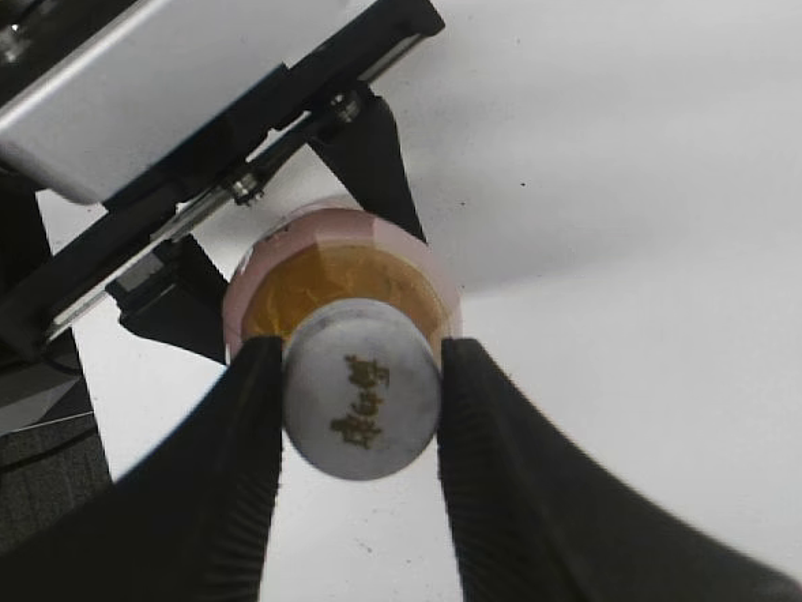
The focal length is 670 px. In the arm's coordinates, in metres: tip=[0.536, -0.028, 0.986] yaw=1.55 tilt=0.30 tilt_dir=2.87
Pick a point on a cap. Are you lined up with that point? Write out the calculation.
Cap: at (361, 387)
Going straight down, the gripper lands at: (364, 390)
Error right in the image ≈ -0.002 m
Error up in the image ≈ 0.005 m
Image right, in the arm's axes = (cos(yaw), sin(yaw)) = (cos(1.55), sin(1.55)) = (0.021, 1.000)
Image up, in the arm's axes = (-sin(yaw), cos(yaw)) = (-1.000, 0.021)
Move = error right · image right + error up · image up = -0.002 · (0.021, 1.000) + 0.005 · (-1.000, 0.021) = (-0.005, -0.002) m
Goal = tip + move = (0.536, -0.028) + (-0.005, -0.002) = (0.531, -0.030) m
Length of the move = √((-0.005)² + (-0.002)²) = 0.005 m
Lined up (within 0.02 m)? 0.005 < 0.02, so yes
